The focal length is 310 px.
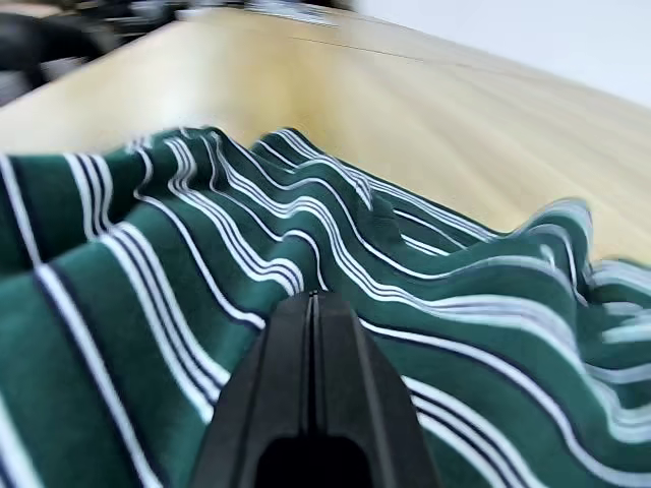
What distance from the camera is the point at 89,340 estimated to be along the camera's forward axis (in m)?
0.077

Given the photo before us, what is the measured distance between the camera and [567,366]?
0.093 metres

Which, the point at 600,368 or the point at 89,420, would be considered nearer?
the point at 89,420

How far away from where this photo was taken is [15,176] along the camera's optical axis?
103 millimetres

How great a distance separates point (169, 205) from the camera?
0.391 ft

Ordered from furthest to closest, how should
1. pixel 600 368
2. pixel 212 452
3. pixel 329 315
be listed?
pixel 600 368
pixel 329 315
pixel 212 452

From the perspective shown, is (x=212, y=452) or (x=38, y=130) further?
(x=38, y=130)

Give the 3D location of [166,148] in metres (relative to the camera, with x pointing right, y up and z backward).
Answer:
(-0.074, 0.053, -0.144)

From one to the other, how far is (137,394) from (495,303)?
113 mm

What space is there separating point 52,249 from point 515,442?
0.154 m

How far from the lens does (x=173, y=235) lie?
0.105 meters

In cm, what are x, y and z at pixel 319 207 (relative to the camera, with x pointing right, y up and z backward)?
(-0.2, 2.6, -15.1)

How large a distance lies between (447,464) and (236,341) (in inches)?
2.58

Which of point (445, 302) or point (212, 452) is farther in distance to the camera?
point (445, 302)

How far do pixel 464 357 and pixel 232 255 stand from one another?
0.086m

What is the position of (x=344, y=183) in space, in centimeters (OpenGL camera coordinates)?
(1.1, 4.4, -17.2)

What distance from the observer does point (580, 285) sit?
0.134m

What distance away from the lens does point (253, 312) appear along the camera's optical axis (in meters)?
0.102

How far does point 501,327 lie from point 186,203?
12.5 centimetres

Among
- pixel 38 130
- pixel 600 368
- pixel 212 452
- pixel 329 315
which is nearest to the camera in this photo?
pixel 212 452

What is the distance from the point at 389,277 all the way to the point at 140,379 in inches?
3.66

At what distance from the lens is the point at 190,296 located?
0.320 feet

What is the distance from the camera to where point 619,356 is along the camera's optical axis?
11.1cm
